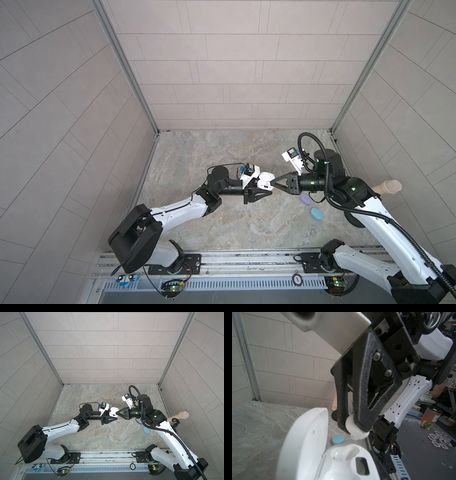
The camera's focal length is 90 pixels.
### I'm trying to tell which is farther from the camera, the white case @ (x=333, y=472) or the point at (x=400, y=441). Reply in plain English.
It would be the point at (x=400, y=441).

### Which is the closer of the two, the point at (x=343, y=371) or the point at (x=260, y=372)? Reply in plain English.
The point at (x=343, y=371) is the nearer one.

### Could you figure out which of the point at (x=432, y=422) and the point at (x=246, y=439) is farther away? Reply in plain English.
The point at (x=432, y=422) is further away.

